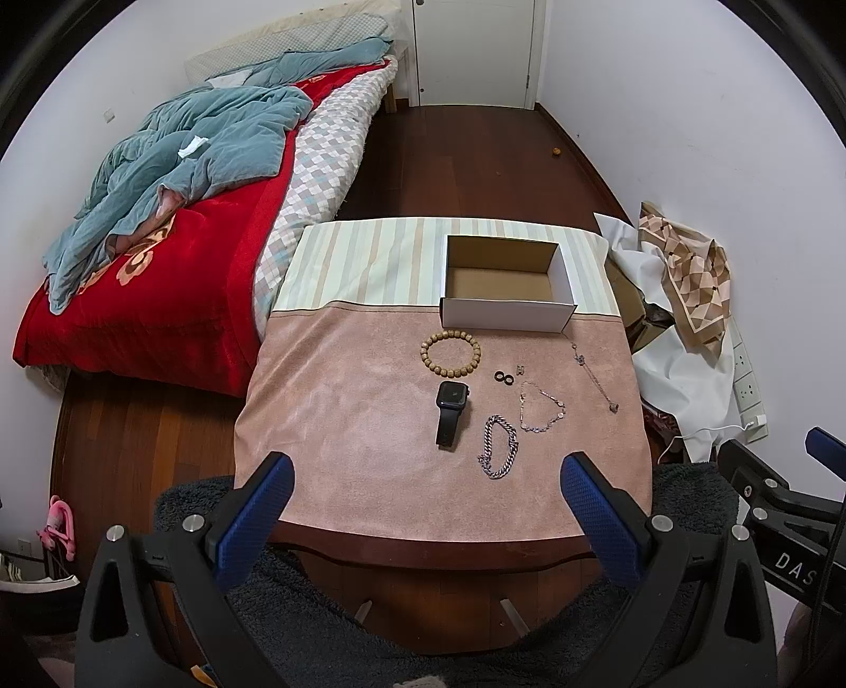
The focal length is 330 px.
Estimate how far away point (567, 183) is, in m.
1.336
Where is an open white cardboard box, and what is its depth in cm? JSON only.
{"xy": [508, 313], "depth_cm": 41.7}
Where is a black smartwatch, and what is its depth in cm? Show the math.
Position in the image: (450, 413)
Edges: (442, 447), (455, 382)
Apparent span = √((455 − 442)² + (447 − 382)²) = 66 px
Physical span ≈ 7.8 cm
Depth = focal length × physical span / apparent span = 330 × 7.8 / 66 = 39.0 cm
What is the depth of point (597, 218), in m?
0.972
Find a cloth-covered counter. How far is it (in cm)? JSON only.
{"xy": [370, 466], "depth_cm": 37.8}
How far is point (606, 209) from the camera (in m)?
1.250
